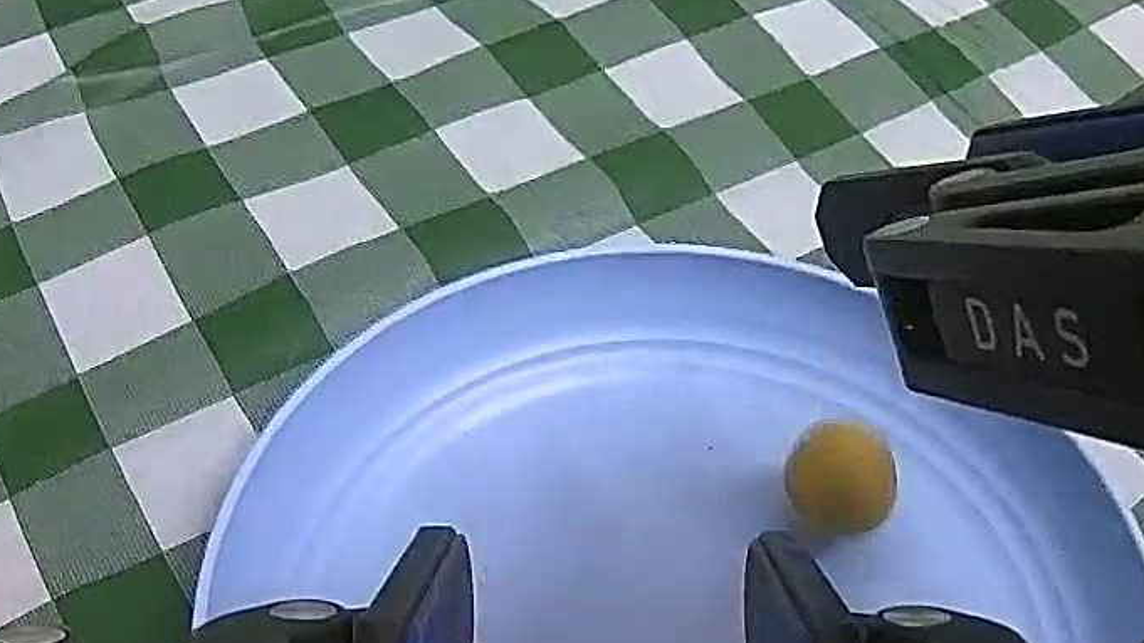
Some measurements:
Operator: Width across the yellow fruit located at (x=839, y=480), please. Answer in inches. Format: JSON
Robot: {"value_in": 1.0}
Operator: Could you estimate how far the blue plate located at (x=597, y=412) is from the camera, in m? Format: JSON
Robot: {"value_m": 0.300}
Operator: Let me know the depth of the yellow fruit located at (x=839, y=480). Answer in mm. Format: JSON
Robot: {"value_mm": 271}
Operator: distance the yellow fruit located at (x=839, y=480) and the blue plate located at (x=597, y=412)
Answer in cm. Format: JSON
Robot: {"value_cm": 6.3}
